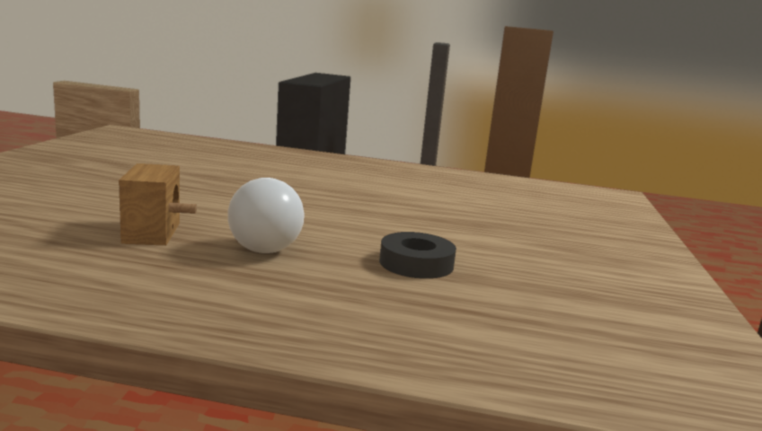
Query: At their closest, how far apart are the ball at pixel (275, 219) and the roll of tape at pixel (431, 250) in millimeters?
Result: 71 mm
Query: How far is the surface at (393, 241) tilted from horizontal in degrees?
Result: 0°
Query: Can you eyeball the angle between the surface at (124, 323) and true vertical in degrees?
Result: 90°
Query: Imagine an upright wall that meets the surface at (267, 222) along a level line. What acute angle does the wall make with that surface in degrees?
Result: 8°
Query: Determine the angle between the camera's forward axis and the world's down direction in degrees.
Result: 73°
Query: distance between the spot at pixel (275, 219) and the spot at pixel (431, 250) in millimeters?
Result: 138 mm
